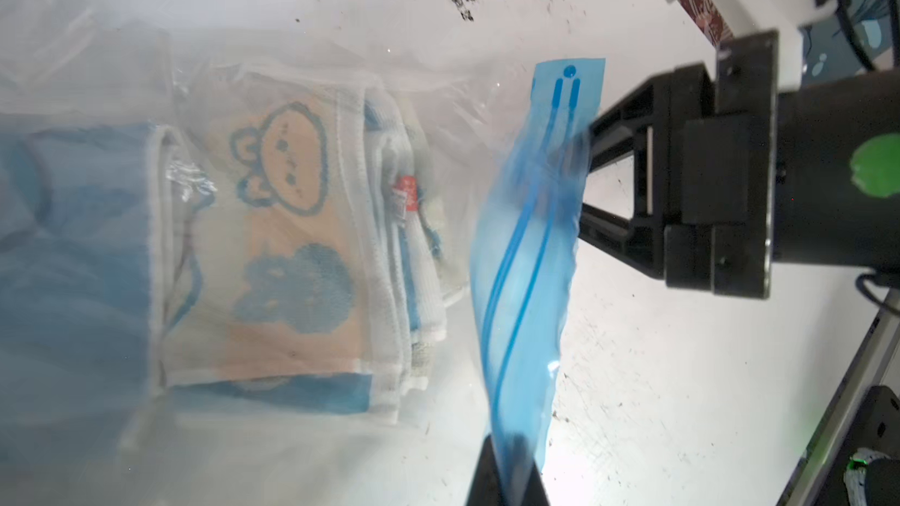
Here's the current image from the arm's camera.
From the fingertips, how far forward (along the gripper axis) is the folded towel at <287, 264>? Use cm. 13.4 centimeters.
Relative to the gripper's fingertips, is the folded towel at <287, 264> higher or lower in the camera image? Higher.
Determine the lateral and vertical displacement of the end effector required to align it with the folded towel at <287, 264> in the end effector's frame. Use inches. 5.2 inches left, then 1.0 inches down.
